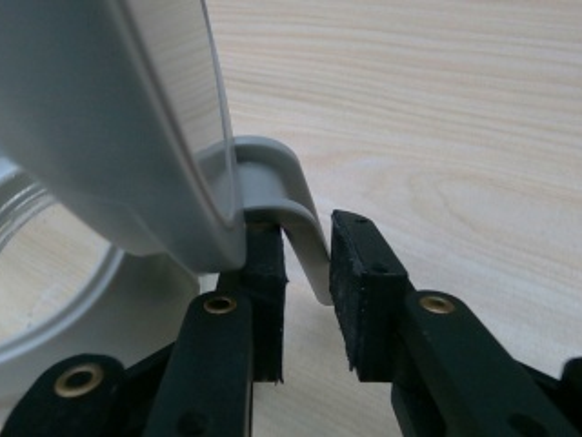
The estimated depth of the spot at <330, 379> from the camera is 14.9 centimeters.
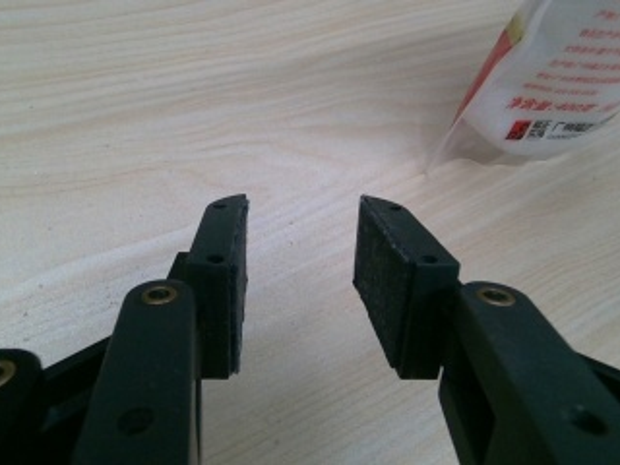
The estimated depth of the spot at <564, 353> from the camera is 6.3 centimeters.
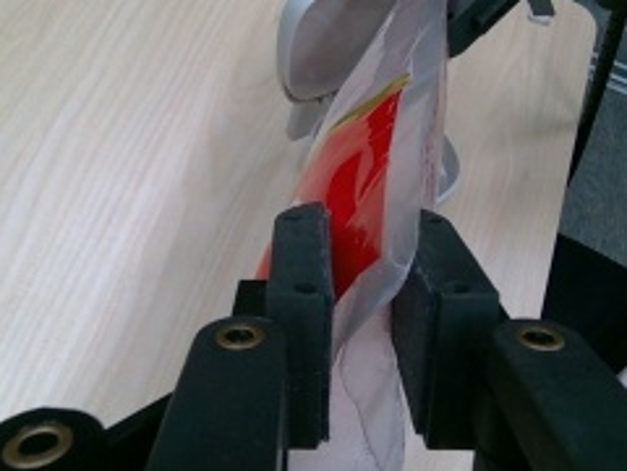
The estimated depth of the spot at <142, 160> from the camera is 39.9 centimeters.
